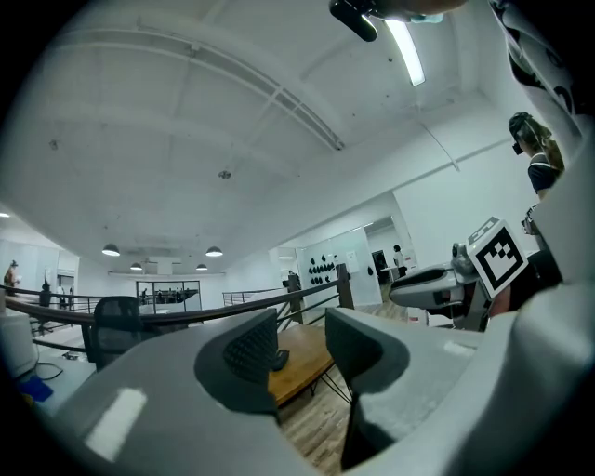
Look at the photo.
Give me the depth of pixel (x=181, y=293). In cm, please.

Around 462.9 centimetres.

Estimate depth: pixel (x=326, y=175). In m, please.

Roughly 2.694 metres.

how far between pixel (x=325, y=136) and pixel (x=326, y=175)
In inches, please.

Best guess: 30.0 inches.

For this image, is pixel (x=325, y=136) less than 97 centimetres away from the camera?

no

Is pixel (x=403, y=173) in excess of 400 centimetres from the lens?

no

